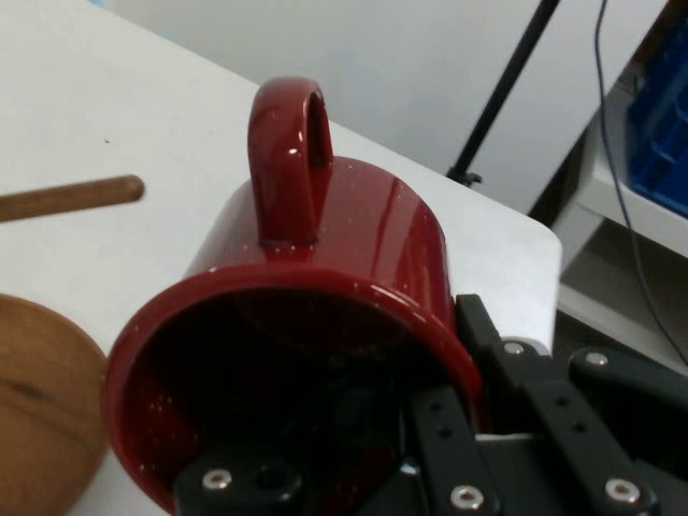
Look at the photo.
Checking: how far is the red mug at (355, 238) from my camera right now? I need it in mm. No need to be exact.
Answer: 146 millimetres
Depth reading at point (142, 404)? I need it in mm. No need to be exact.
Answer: 161 millimetres
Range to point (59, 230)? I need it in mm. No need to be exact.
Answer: 422 millimetres
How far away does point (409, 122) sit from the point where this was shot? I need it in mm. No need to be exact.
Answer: 1019 millimetres
